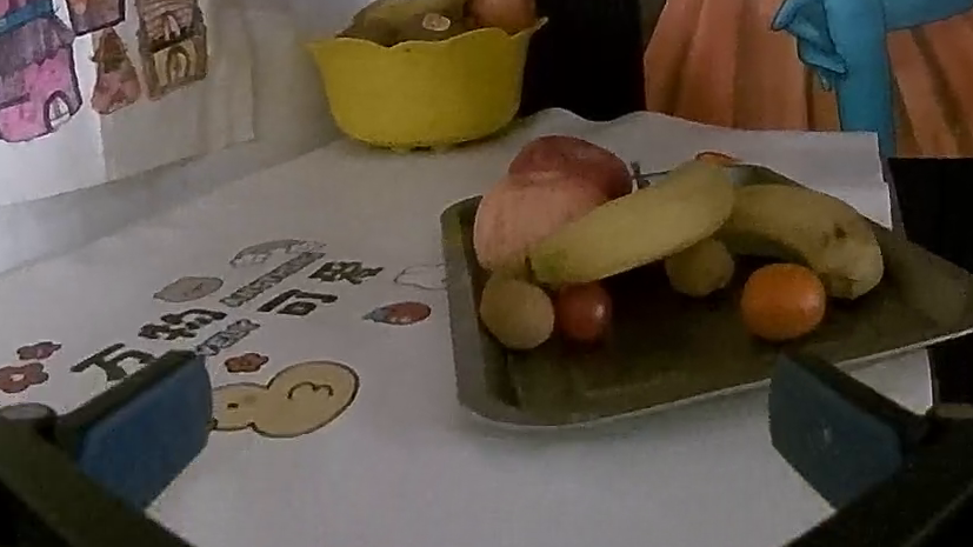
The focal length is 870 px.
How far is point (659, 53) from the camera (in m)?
1.046
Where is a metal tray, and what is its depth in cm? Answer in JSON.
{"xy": [673, 349], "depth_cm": 33.4}
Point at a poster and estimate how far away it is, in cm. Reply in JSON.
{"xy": [40, 31], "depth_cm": 50.8}
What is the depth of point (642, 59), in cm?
105.6
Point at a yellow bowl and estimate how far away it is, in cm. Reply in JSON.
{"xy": [425, 94], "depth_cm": 71.5}
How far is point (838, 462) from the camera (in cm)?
10.1
